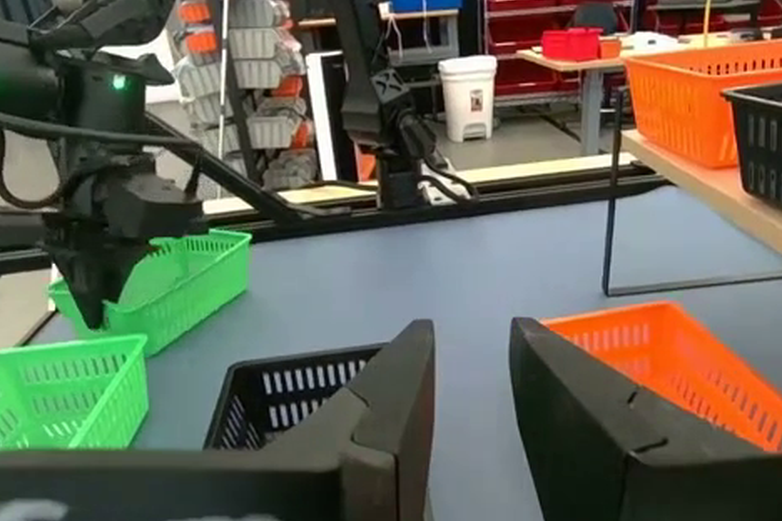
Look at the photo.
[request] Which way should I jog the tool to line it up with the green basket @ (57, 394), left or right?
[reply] left
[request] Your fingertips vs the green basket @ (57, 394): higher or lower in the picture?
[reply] higher
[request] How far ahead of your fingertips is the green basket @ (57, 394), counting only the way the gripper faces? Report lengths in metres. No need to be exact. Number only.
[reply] 0.21
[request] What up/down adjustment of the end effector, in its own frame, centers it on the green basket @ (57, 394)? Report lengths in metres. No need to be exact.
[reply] down: 0.16
